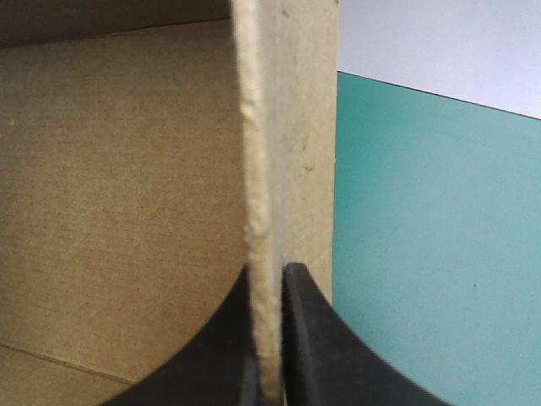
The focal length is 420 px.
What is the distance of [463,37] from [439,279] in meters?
0.329

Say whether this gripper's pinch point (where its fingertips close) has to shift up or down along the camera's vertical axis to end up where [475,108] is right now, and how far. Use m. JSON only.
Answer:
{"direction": "up", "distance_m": 0.120}

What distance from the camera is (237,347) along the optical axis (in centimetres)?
7.6

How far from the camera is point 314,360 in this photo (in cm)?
7.3

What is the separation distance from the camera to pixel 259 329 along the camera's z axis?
3.39 inches

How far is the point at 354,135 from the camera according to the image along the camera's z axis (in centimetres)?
52.0

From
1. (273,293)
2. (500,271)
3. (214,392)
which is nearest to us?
(214,392)

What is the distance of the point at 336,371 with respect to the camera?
2.71 inches

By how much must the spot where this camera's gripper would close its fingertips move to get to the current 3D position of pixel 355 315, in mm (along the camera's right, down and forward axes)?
(85, 101, 302)

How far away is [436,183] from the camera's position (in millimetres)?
466

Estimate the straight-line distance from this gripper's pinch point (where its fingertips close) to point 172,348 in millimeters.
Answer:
162

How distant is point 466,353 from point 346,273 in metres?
0.130

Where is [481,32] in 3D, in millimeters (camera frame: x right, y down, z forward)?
(277, -197, 551)

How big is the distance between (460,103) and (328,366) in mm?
501

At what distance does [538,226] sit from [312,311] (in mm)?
419

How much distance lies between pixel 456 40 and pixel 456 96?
0.298 feet

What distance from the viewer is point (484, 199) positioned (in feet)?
1.460

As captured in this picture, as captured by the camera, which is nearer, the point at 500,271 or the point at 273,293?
the point at 273,293

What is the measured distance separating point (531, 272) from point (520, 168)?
114mm

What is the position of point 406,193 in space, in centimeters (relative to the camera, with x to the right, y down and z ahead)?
(15.3, 1.1, 46.9)

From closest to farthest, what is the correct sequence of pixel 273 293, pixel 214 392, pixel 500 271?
1. pixel 214 392
2. pixel 273 293
3. pixel 500 271

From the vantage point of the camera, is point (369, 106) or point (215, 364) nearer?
point (215, 364)

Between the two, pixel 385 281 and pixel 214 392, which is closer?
pixel 214 392

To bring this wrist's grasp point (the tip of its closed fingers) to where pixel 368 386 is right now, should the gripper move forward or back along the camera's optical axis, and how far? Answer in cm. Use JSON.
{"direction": "back", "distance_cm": 5.8}

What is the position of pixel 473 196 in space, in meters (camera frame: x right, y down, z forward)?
(0.218, 0.014, 0.449)

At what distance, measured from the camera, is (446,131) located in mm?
492

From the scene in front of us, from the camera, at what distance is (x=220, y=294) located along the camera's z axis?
0.239 meters
